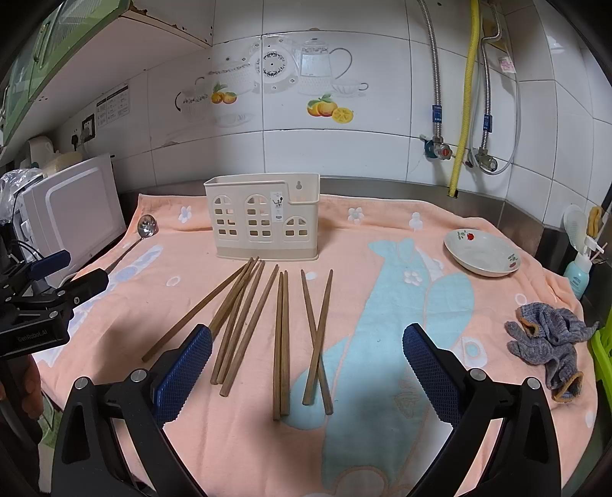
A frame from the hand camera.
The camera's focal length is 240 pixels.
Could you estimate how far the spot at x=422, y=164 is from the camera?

467 millimeters

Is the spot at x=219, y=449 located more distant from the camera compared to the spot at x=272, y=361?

no

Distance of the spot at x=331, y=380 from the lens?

218 millimeters

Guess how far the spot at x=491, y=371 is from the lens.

195 millimeters

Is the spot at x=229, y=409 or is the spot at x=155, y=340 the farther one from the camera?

the spot at x=155, y=340

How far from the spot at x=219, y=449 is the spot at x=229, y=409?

45 millimeters

